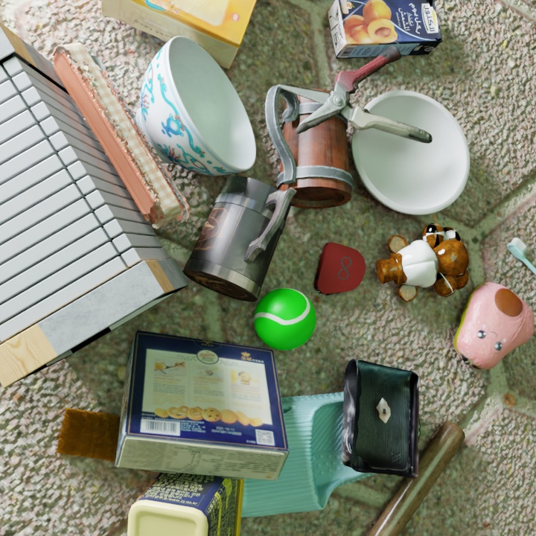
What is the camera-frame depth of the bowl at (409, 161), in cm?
80.2
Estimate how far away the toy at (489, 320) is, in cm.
80.7
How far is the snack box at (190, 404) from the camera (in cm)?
64.4
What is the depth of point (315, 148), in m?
0.69
